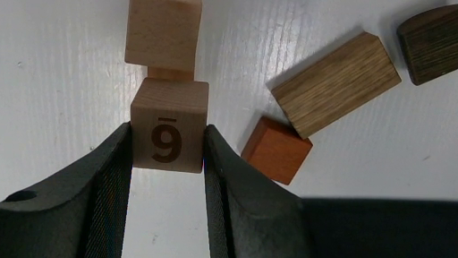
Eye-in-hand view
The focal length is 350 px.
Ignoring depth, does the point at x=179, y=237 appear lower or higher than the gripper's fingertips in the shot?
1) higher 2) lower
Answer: 2
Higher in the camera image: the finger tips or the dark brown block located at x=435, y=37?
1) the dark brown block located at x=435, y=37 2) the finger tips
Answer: 1
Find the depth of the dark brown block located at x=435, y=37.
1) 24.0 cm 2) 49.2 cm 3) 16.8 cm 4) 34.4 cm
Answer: 3
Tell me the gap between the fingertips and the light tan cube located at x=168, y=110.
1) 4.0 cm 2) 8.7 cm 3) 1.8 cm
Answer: 3
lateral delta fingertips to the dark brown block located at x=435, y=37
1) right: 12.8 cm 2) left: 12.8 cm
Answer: 1
